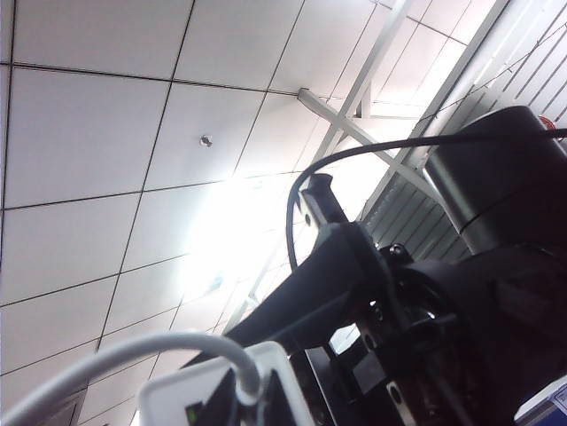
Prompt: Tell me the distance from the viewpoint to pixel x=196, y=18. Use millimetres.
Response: About 1477 millimetres

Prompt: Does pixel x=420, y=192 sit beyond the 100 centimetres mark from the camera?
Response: Yes

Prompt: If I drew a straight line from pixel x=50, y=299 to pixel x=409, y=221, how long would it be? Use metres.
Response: About 1.75 metres

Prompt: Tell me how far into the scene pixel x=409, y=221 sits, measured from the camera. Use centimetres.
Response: About 192 centimetres

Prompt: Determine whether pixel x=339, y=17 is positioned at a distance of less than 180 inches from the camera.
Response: Yes

